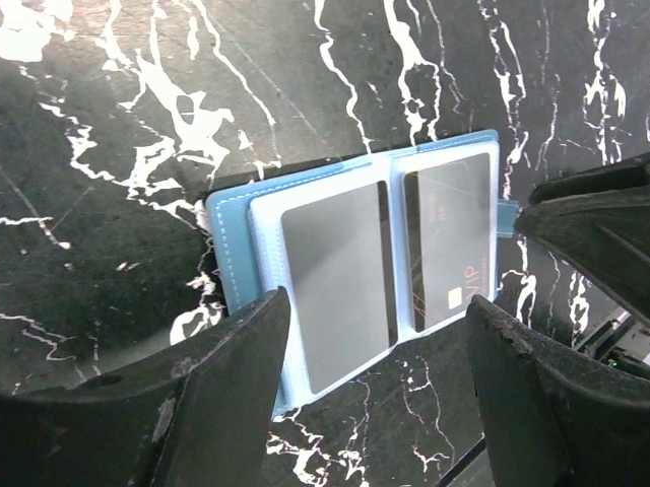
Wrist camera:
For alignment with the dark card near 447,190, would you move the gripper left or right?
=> right
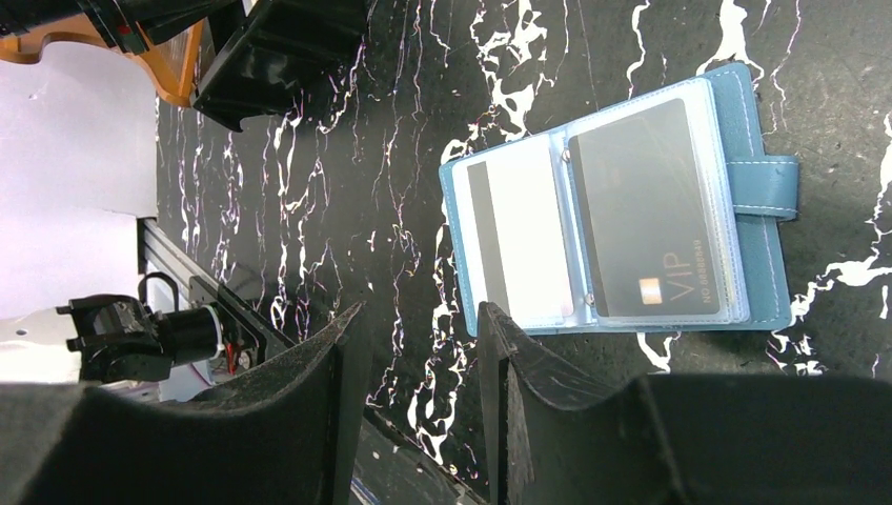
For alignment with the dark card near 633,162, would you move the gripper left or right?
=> right
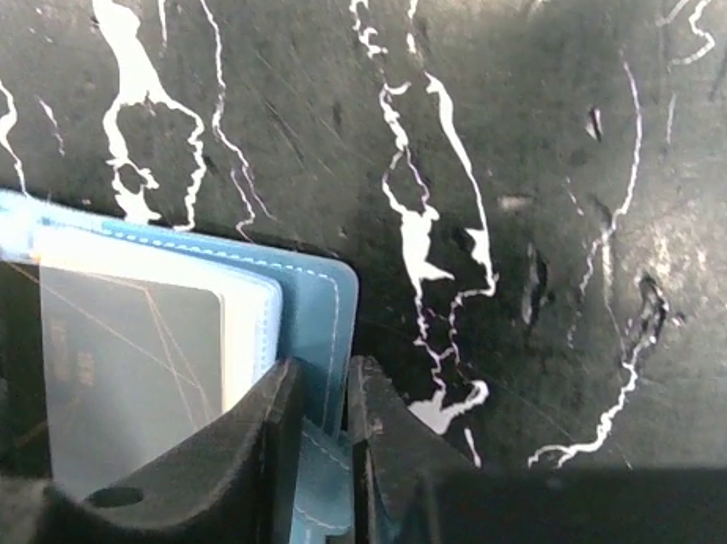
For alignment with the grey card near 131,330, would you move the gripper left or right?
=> left
